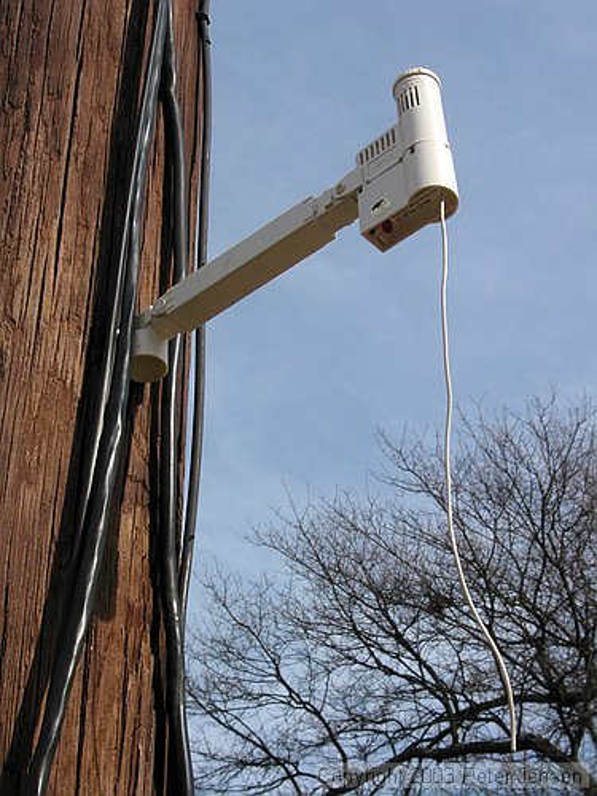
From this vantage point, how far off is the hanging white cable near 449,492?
Approximately 176.9 cm
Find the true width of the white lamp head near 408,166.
Approximately 11.1 cm
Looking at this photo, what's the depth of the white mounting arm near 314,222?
Approximately 194.8 cm
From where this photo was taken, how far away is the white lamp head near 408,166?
Approximately 188.2 cm
